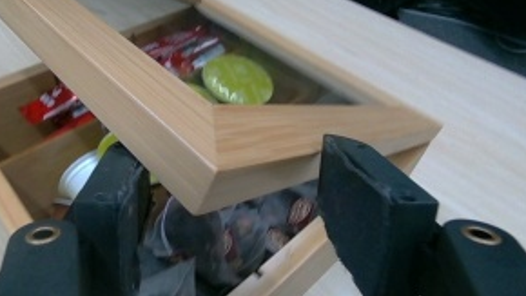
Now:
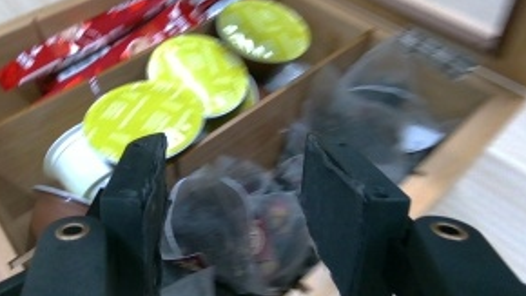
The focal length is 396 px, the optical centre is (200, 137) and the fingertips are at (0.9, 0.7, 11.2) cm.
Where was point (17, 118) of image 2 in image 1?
[43, 147]
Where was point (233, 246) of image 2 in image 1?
[210, 247]
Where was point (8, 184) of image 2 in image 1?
[30, 198]
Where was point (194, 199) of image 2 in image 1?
[181, 212]
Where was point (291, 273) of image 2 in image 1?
[251, 266]
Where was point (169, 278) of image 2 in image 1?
[159, 268]
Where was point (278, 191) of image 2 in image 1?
[244, 208]
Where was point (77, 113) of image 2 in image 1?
[87, 145]
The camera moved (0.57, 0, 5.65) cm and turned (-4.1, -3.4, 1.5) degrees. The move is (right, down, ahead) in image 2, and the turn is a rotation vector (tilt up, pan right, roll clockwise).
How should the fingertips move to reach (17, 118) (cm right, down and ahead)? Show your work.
Same point in image 1: (43, 147)
Lens distortion: small
Without the rotation = (43, 147) rotated by (4.1, 3.4, -1.5) degrees = (69, 122)
Shift in x = 69 - 17 = 52 px
Pixels from centre = 69 - 200 = -131 px
Depth = (focal length * move right - pixels from centre * move ahead) / shift = (396 * 0.57 - (-131) * 5.65) / 52 = (225.72 - (-740.15)) / 52 = 965.87 / 52 = 18.6 cm
Right of the camera = (x - centre x) * depth / focal length = (17 - 200) * 18.6 / 396 = -8.6 cm
Down from the camera = (y - centre y) * depth / focal length = (118 - 137) * 18.6 / 396 = -0.9 cm
Offset = (right, down, depth) - fingertips = (-8.6, -0.9, 18.6) - (0.9, 0.7, 11.2) = (-9.5, -1.6, 7.4) cm
Between the fingers? no
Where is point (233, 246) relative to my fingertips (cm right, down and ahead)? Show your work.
Same point in image 1: (210, 247)
Lens distortion: small
Without the rotation = (210, 247) rotated by (4.1, 3.4, -1.5) degrees = (236, 217)
Shift in y = 217 - 246 = -29 px
Pixels from centre = 217 - 137 = 80 px
Depth = (focal length * move down - pixels from centre * move ahead) / shift = (396 * 0 - 80 * 5.65) / (-29) = (0 - 452) / (-29) = -452 / (-29) = 15.6 cm
Right of the camera = (x - centre x) * depth / focal length = (233 - 200) * 15.6 / 396 = 1.3 cm
Down from the camera = (y - centre y) * depth / focal length = (246 - 137) * 15.6 / 396 = 4.3 cm
Offset = (right, down, depth) - fingertips = (1.3, 4.3, 15.6) - (0.9, 0.7, 11.2) = (0.4, 3.6, 4.4) cm
Between the fingers? no
